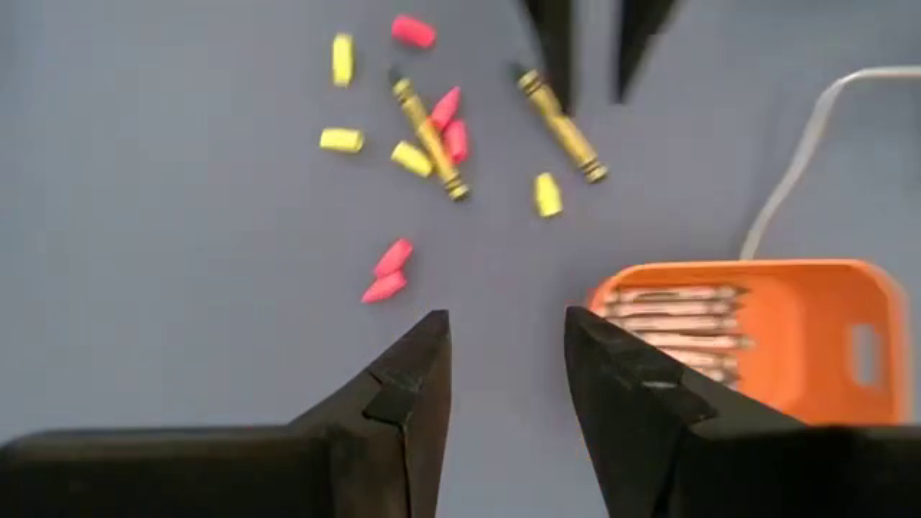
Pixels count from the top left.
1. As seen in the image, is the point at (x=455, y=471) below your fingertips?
yes
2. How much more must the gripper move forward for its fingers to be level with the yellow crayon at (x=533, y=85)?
~21.2 centimeters
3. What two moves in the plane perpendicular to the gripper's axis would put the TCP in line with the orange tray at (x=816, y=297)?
19.5 centimeters to the right, 5.9 centimeters down
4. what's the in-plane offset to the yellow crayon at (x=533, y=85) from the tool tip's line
3.3 centimeters to the right, 5.4 centimeters up
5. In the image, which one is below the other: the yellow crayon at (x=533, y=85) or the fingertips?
the fingertips
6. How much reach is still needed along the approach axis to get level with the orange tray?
~15.0 centimeters
